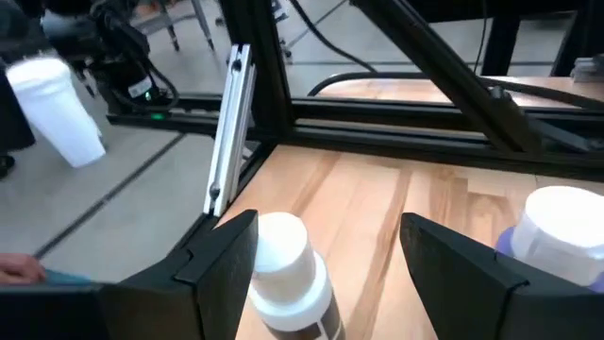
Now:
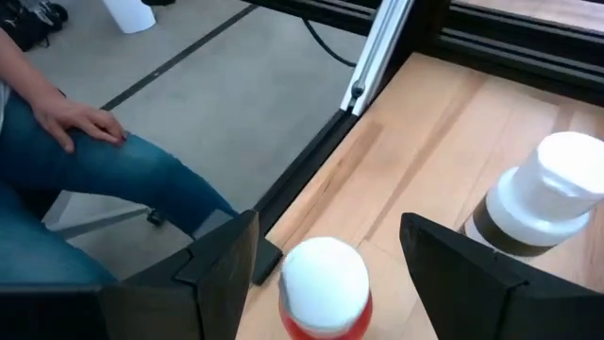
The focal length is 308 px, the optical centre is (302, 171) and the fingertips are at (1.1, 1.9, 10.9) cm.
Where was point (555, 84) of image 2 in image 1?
[393, 150]
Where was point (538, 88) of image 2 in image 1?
[381, 156]
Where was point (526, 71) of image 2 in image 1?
[370, 144]
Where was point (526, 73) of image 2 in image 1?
[370, 145]
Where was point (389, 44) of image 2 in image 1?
[233, 141]
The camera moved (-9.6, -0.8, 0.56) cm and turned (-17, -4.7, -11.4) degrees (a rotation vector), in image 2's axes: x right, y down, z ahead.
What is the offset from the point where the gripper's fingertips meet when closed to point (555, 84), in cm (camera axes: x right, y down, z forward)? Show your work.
In image 1: (393, 150)
Lens distortion: small
Corrected for the turn = (393, 150) rotated by (17, 4.7, 11.4) degrees = (440, 75)
Shift in x = 440 - 555 = -115 px
Pixels from centre = 440 - 302 = 138 px
Depth = (focal length · move right - pixels from centre · move ahead) / shift = (308 · (-9.6) - 138 · 0.56) / (-115) = (-2956.8 - 77.28) / (-115) = -3034.08 / (-115) = 26.4 cm
Right of the camera ≈ 22.0 cm
Down from the camera ≈ -7.6 cm
From the fingertips = (right, down, depth) - fingertips = (22.0, -7.6, 26.4) - (1.1, 1.9, 10.9) = (20.9, -9.5, 15.5) cm
Between the fingers? no
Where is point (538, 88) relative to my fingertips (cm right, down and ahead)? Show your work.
In image 1: (381, 156)
Lens distortion: small
Corrected for the turn = (381, 156) rotated by (17, 4.7, 11.4) degrees = (425, 80)
Shift in x = 425 - 538 = -113 px
Pixels from centre = 425 - 302 = 123 px
Depth = (focal length · move right - pixels from centre · move ahead) / shift = (308 · (-9.6) - 123 · 0.56) / (-113) = (-2956.8 - 68.88) / (-113) = -3025.68 / (-113) = 26.8 cm
Right of the camera ≈ 20.8 cm
Down from the camera ≈ -7.4 cm
From the fingertips = (right, down, depth) - fingertips = (20.8, -7.4, 26.8) - (1.1, 1.9, 10.9) = (19.7, -9.3, 15.9) cm
Between the fingers? no
